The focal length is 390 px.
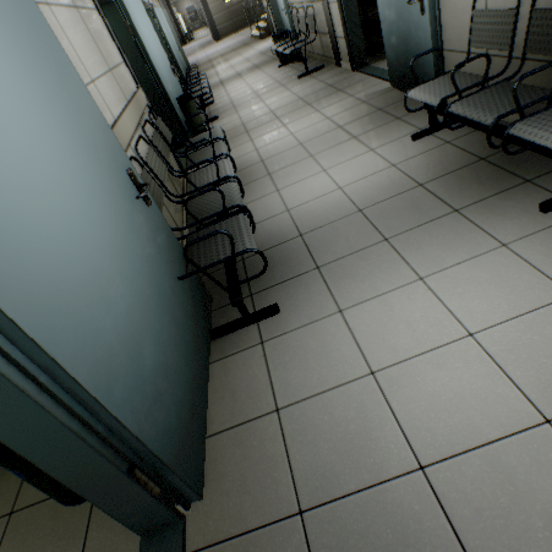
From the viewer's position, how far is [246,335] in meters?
2.42

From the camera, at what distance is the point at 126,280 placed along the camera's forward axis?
1686 mm

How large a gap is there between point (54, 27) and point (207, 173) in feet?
4.80

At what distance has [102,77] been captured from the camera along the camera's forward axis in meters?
3.25

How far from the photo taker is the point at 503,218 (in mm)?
2446

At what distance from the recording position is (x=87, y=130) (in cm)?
185

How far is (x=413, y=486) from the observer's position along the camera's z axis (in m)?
1.43

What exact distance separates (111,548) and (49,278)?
49.2 inches

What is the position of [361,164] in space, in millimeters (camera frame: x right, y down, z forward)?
(804, -1035, 3748)

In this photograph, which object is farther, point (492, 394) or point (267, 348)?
point (267, 348)

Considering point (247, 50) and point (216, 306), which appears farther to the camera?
point (247, 50)

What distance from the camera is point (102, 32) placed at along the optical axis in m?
3.93

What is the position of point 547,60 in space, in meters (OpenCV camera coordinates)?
(1.87, -1.48, 2.80)

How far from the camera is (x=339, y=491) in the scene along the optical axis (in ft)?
4.94

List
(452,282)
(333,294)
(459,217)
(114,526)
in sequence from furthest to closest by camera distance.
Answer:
(459,217), (333,294), (452,282), (114,526)

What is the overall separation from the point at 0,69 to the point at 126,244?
756 mm

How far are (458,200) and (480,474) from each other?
6.31 ft

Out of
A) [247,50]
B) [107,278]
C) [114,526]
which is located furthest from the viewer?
[247,50]

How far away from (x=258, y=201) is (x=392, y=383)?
255cm

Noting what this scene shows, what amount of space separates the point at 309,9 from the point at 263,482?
27.9ft

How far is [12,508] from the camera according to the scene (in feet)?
6.52

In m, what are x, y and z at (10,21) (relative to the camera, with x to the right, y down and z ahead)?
(-1.02, -0.97, 1.54)

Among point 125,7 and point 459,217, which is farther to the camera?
point 125,7
